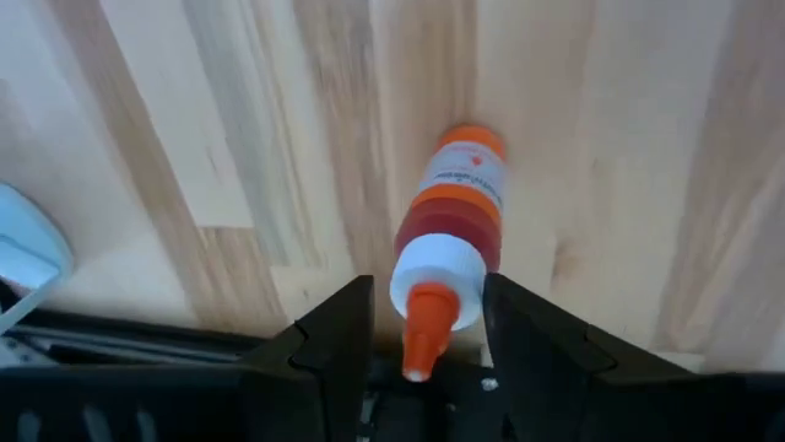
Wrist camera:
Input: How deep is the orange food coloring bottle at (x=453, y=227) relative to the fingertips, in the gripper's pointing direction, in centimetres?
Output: 0.5
